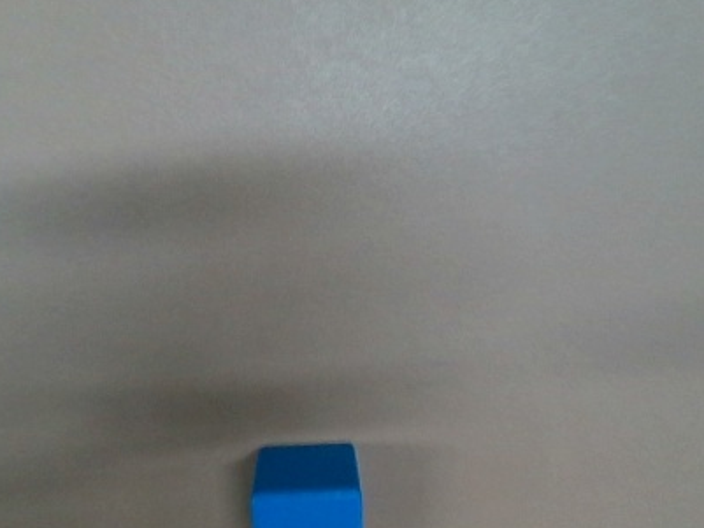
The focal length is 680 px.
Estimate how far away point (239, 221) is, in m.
0.309
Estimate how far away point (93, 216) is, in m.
0.308
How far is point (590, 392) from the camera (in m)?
0.337
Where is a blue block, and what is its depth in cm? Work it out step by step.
Position in the image: (308, 502)
Endpoints: (253, 518), (362, 513)
Apparent size = sqrt((362 - 253)^2 + (518 - 513)^2) = 109 px
True size: about 4.9 cm
Distance from the camera = focal length * true size / apparent size = 680 * 4.9 / 109 = 30.6 cm
